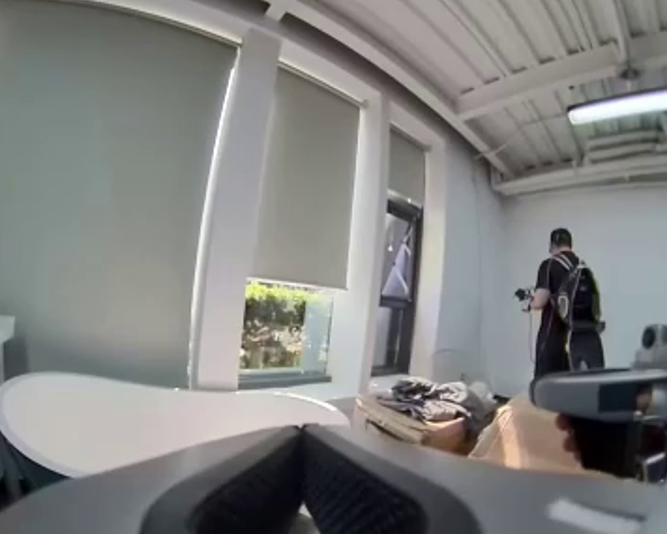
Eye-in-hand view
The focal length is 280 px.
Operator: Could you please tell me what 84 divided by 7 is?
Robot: It is 12
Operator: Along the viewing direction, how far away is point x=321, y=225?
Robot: 1.78 metres
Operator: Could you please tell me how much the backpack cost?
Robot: I'm afraid the photo can't tell me what the backpack cost.
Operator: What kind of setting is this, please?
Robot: An indoor room with large windows
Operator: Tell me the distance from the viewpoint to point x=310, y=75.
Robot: 1.73 metres
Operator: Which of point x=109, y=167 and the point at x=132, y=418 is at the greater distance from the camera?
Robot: point x=109, y=167
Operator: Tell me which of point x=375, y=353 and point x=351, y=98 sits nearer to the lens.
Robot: point x=351, y=98
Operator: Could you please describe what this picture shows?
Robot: It shows a bright room with tall windows and partly lowered blinds, where a person in dark clothes wearing a backpack stands near cardboard boxes, with a white curved surface and dark gripper parts in the foreground.
